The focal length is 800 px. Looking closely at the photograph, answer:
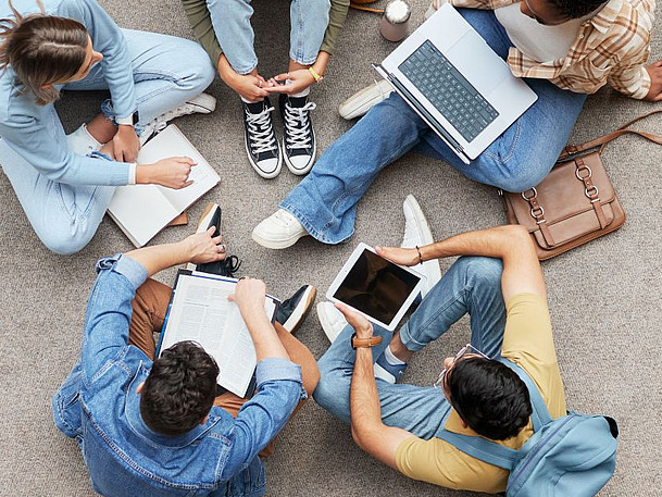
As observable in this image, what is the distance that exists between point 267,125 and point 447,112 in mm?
546

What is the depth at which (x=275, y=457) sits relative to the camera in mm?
2407

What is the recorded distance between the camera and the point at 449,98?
223cm

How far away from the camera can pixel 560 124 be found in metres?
2.29

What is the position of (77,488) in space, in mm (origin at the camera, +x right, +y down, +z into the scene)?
(-744, 703, 2373)

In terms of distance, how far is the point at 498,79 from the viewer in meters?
2.24

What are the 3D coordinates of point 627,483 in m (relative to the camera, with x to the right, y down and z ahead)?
(0.88, 0.69, 2.42)

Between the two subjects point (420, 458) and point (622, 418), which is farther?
point (622, 418)

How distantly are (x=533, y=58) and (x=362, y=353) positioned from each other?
3.02 feet

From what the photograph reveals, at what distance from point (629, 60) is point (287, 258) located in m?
1.11

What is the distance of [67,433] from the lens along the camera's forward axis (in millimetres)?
2242

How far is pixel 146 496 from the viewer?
1.90m

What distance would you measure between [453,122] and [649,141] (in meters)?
0.68

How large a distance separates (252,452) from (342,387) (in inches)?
14.8

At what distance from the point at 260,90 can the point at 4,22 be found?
0.72 m

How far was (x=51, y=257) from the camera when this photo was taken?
242cm

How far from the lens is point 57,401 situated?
223 cm

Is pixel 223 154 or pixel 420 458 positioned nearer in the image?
pixel 420 458

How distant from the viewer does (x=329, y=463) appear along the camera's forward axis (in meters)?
2.40

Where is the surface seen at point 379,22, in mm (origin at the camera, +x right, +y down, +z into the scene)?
(153, -710, 2484)

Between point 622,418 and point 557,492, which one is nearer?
point 557,492
